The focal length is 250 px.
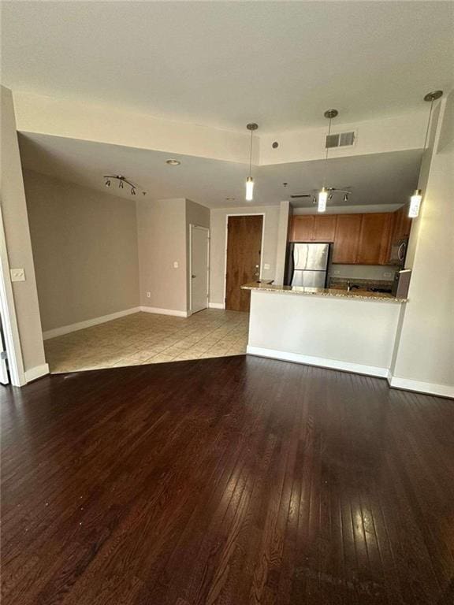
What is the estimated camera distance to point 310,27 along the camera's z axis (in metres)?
1.55

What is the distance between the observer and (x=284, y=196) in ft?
14.7

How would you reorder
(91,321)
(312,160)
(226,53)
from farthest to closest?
1. (91,321)
2. (312,160)
3. (226,53)

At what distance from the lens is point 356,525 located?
4.44ft

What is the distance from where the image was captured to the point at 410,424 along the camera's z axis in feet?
7.21

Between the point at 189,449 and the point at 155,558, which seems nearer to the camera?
the point at 155,558

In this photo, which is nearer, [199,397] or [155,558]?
[155,558]

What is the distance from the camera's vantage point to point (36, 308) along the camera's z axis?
8.93 ft

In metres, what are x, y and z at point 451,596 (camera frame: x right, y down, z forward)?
(0.97, 1.27, 1.07)

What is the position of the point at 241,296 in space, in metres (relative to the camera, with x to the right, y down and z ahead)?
(0.36, -0.15, 6.07)

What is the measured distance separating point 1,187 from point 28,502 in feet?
8.43

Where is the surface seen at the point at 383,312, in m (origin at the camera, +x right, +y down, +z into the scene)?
(1.85, 0.12, 2.92)

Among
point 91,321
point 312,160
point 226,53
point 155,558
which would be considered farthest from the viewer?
point 91,321

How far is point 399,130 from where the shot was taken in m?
2.44

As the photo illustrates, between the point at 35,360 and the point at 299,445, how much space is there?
2.87 m

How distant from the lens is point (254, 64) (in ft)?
6.05

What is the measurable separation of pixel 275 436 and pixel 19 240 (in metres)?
3.05

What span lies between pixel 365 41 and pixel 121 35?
63.7 inches

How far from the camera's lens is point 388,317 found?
290 cm

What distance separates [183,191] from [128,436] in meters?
3.96

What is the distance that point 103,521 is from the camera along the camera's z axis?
4.36ft

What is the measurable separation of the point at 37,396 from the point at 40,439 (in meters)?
0.71

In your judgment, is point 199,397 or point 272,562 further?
point 199,397
